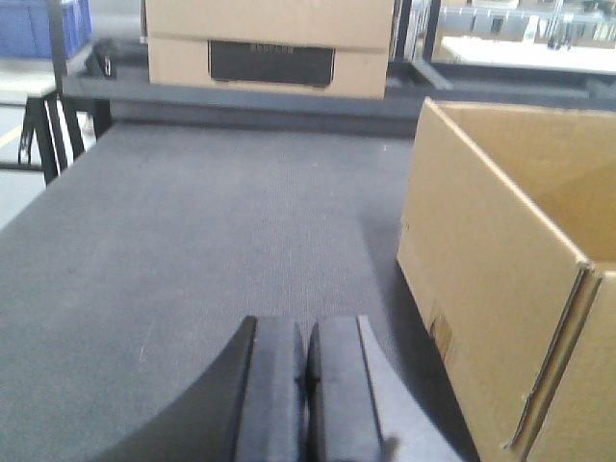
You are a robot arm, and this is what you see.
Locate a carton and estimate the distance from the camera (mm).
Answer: (500, 290), 322 mm
